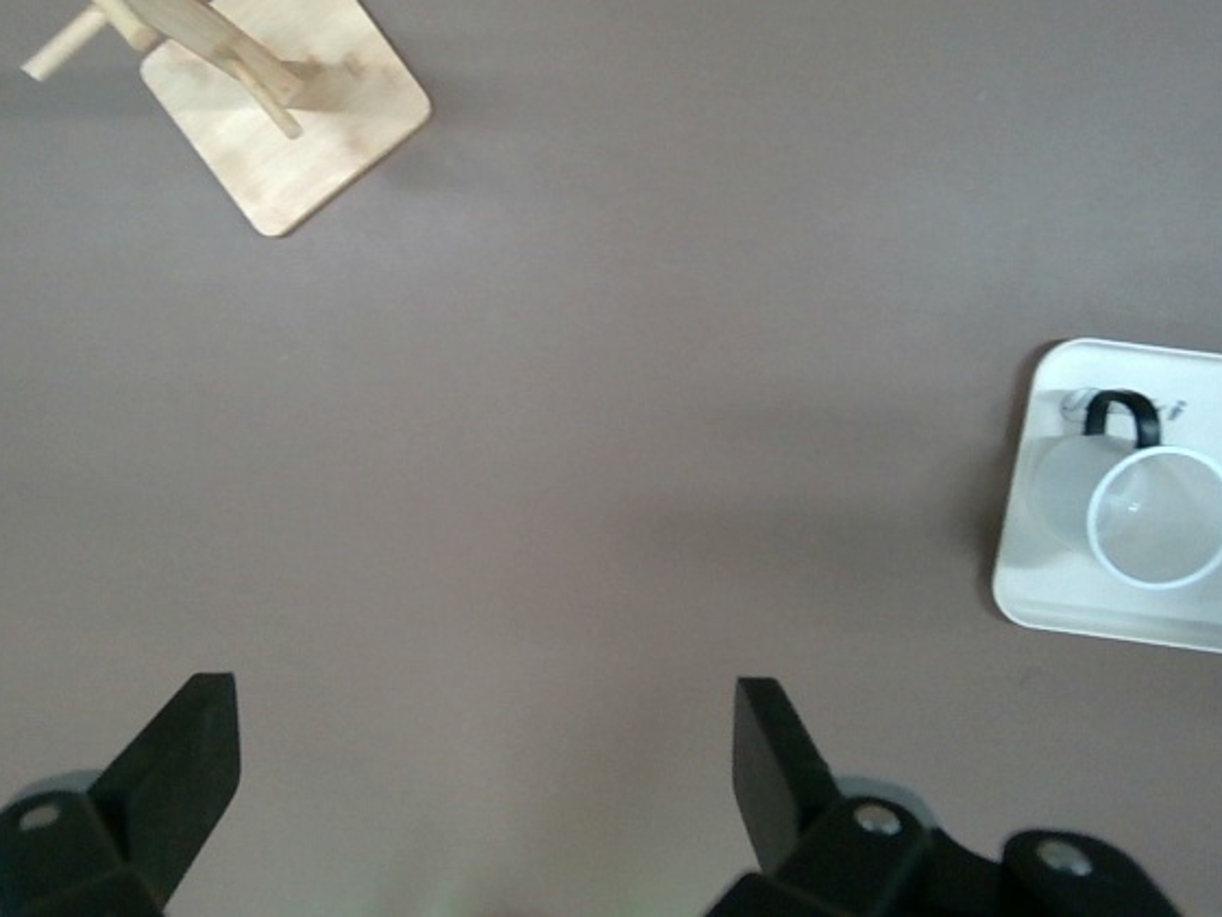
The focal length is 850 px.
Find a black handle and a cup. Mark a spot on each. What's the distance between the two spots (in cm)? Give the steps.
Black handle: pixel (1144, 414), depth ~ 55.5 cm
Cup: pixel (1138, 504), depth ~ 62.5 cm
Difference across the image ~ 8.2 cm
Depth difference = 62.5 - 55.5 = 7.0 cm
Straight-line distance = sqrt(difference across the image**2 + depth difference**2) = sqrt(8.2**2 + 7.0**2) = 10.8 cm
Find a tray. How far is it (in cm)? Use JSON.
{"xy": [1051, 589], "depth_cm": 63.5}
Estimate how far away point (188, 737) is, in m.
0.130
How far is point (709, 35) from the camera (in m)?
0.607
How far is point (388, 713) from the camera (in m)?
0.685
